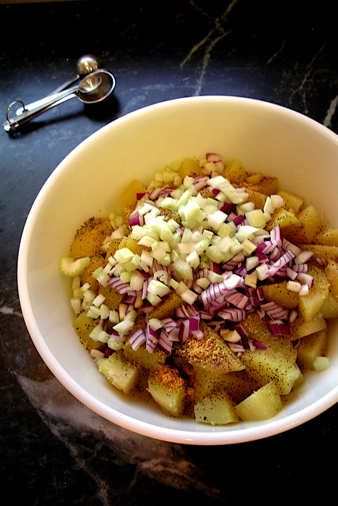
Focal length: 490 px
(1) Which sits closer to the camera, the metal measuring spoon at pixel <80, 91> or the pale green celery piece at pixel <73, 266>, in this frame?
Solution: the pale green celery piece
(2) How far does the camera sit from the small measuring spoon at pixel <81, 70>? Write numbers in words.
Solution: four hundred twenty-seven millimetres
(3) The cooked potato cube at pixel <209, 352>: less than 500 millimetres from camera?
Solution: yes
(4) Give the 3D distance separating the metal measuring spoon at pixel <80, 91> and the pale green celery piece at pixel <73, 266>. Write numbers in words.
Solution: one hundred sixty-nine millimetres
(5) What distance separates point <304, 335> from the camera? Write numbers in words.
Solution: three hundred millimetres
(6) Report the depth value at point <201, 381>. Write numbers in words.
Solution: two hundred ninety-one millimetres
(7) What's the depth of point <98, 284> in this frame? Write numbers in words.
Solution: three hundred twenty-eight millimetres
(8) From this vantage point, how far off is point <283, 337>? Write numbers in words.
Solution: three hundred millimetres
